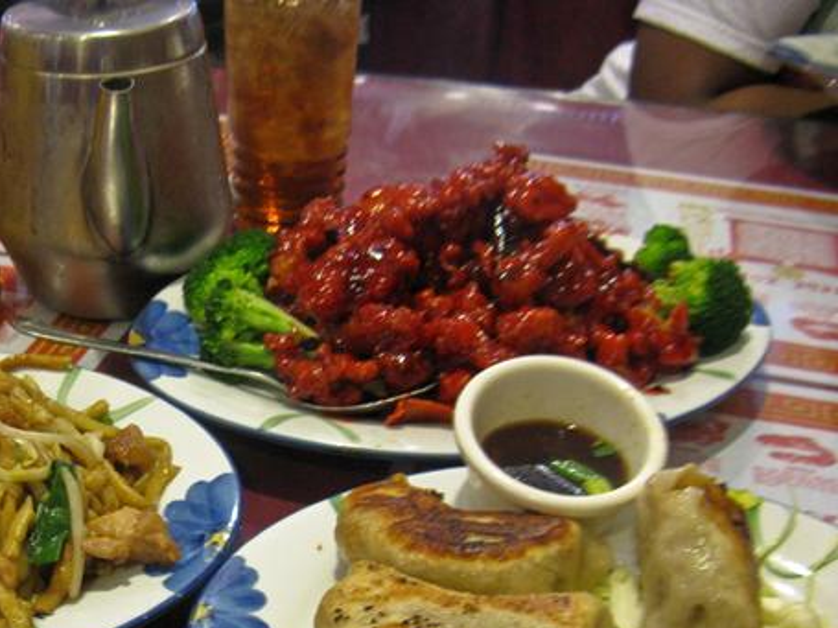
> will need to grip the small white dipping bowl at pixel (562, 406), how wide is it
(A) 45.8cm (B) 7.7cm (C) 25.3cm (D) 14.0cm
B
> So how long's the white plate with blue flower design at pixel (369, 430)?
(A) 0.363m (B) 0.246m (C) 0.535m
B
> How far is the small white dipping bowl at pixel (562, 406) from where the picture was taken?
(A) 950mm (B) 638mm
B
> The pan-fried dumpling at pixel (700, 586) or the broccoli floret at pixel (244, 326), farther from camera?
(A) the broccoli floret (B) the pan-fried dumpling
A
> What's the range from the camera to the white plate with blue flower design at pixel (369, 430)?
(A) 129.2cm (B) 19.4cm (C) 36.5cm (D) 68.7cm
D
